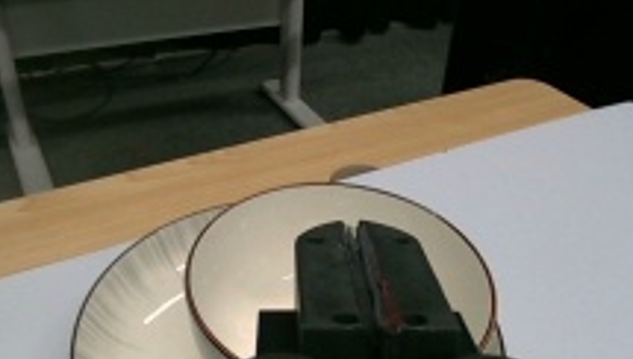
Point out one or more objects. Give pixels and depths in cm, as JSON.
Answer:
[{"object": "bowl", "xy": [245, 281], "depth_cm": 25.9}]

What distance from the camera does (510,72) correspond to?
51.27 inches

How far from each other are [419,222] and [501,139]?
0.748 ft

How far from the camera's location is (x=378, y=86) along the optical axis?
6.901 feet

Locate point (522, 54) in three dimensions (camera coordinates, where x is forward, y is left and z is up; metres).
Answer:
(1.257, -0.389, 0.233)

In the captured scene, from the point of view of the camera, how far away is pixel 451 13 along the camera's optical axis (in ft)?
8.572

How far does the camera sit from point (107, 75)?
2019mm

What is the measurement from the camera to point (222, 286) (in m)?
0.246

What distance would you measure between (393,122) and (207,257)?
12.53 inches

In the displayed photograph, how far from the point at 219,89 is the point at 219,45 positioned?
25.4 cm

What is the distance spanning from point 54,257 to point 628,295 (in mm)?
325

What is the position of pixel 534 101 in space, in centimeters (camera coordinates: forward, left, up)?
(58.2, -19.1, 6.7)

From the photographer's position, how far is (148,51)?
209.8 centimetres

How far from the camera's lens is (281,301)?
0.267m

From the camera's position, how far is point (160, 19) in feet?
5.482

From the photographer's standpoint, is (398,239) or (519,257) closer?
(398,239)

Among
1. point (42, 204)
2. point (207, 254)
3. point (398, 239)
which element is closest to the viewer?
point (398, 239)

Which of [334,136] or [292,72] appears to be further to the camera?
[292,72]
